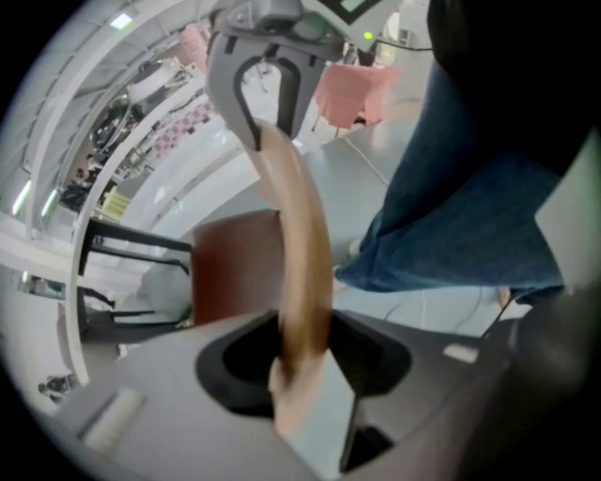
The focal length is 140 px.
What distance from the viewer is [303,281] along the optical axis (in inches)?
3.19

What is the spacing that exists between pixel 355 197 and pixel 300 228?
0.860 metres

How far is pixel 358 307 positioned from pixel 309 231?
73.1 cm

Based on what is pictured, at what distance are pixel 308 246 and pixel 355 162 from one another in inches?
40.82

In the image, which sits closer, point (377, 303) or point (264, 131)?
point (264, 131)

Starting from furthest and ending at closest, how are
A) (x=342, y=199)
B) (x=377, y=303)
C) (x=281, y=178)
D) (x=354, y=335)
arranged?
(x=342, y=199), (x=377, y=303), (x=281, y=178), (x=354, y=335)

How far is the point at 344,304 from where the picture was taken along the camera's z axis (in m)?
0.675

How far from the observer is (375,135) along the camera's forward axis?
93.5 cm

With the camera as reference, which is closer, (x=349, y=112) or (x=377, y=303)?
(x=377, y=303)

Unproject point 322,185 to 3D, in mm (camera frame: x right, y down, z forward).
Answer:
(140, -358, 884)

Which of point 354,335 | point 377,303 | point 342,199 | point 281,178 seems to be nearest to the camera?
point 354,335

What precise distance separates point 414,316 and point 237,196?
1.350 metres

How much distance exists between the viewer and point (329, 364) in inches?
22.42

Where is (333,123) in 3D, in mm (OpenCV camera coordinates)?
(287, -1028, 1017)

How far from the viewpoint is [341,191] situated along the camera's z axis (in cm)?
85.6

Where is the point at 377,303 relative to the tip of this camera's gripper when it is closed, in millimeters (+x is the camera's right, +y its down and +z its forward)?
(388, 282, 539)

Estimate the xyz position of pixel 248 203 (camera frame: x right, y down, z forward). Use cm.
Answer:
(-36.3, -25.2, 91.6)

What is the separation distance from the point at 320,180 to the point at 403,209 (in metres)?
0.691

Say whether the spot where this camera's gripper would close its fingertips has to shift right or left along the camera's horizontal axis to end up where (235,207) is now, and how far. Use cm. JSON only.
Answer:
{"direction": "left", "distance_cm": 47.3}

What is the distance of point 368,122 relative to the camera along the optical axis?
0.994m

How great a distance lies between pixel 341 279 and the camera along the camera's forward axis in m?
0.672

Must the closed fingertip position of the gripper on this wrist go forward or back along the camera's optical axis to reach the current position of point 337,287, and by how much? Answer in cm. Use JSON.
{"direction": "forward", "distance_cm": 61.0}

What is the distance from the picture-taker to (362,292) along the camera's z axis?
68.3 cm

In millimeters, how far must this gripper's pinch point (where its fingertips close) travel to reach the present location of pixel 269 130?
169

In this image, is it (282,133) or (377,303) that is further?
(377,303)

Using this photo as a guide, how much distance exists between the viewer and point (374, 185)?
0.830m

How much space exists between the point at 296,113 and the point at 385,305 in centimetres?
83.5
